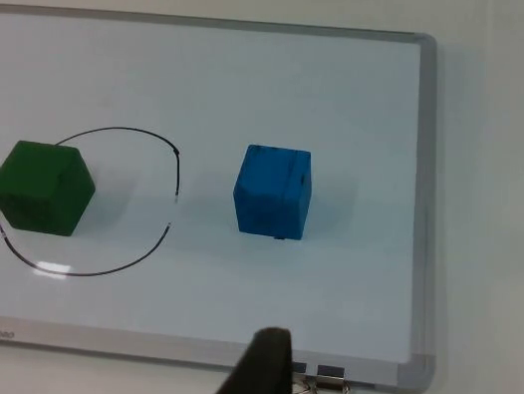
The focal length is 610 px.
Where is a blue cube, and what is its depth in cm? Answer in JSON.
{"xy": [274, 191], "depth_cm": 43.2}
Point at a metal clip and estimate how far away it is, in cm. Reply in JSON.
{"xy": [329, 391], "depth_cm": 39.5}
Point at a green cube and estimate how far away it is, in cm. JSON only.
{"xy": [45, 189], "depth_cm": 43.5}
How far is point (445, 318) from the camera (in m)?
0.428
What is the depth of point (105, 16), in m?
0.663
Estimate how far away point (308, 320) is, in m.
0.422
